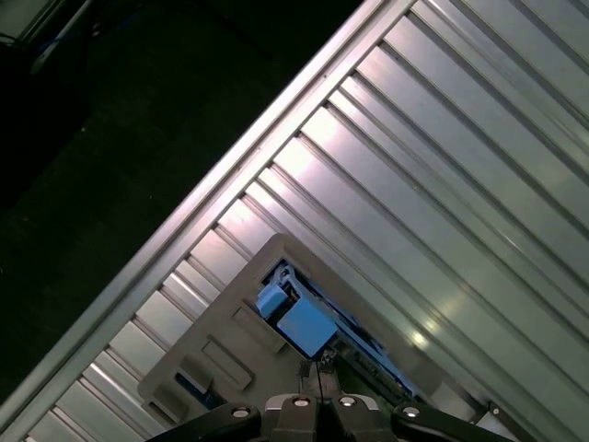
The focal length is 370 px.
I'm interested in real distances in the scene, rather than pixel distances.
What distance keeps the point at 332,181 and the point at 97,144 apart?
1029 millimetres

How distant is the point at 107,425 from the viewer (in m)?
0.350

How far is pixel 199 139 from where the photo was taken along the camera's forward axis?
112.2 cm

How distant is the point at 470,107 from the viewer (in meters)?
0.349

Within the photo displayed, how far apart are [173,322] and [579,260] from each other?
399 mm

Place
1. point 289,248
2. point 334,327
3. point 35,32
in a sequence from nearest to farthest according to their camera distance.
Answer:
point 334,327 < point 289,248 < point 35,32

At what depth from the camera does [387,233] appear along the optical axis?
1.148 ft

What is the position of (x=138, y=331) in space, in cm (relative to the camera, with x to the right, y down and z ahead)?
(-14.9, 10.2, 34.9)

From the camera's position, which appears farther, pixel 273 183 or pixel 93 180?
pixel 93 180

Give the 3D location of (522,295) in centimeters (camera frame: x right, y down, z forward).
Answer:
(22.3, 6.7, 35.2)

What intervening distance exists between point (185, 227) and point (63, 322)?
1037 mm

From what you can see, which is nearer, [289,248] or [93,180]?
[289,248]

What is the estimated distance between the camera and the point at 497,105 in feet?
1.144

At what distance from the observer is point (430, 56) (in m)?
0.348

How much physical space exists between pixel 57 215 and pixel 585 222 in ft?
4.187

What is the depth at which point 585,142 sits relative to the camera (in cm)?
34.9

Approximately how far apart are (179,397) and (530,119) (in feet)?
1.400

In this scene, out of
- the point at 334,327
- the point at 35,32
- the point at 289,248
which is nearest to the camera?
the point at 334,327

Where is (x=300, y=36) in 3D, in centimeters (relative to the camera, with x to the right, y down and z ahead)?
(2.2, -58.9, 112.6)

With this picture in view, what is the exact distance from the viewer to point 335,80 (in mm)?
348

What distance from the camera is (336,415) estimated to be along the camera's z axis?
0.327 ft

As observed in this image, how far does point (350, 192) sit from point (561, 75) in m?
0.234

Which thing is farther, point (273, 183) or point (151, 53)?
point (151, 53)
